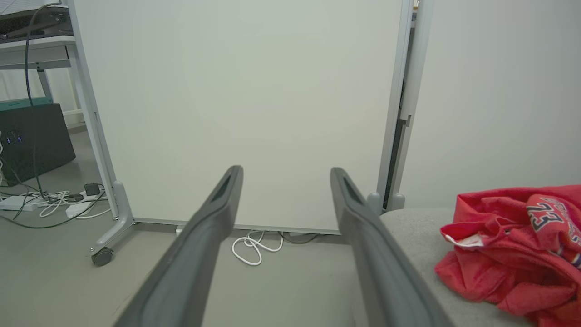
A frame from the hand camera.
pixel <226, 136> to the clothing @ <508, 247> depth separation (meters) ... 0.503
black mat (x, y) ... not in frame
